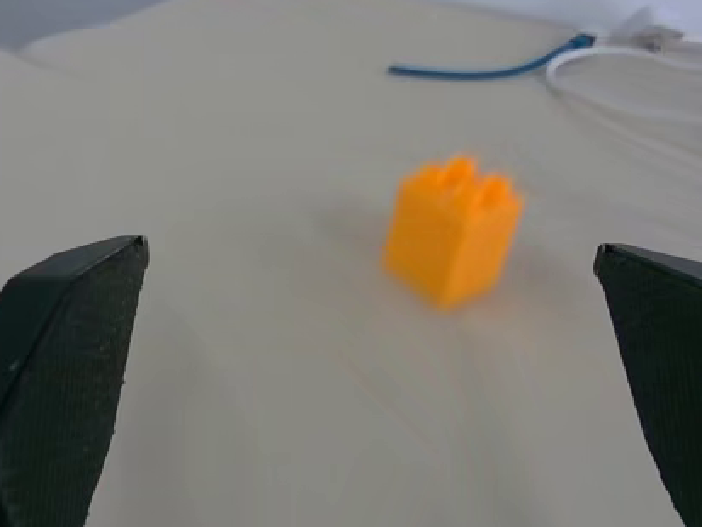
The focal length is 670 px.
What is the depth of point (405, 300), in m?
0.228
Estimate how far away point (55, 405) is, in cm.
6.8
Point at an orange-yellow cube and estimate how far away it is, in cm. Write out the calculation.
Pixel: (452, 230)
Opposite edges: (426, 302), (473, 160)
Apparent size = √((473 - 426)² + (302 - 160)²) = 150 px
Actual size ≈ 5.4 cm
Distance from the camera = focal length · actual size / apparent size = 670 · 5.4 / 150 = 24.1 cm
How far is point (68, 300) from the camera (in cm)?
7.4
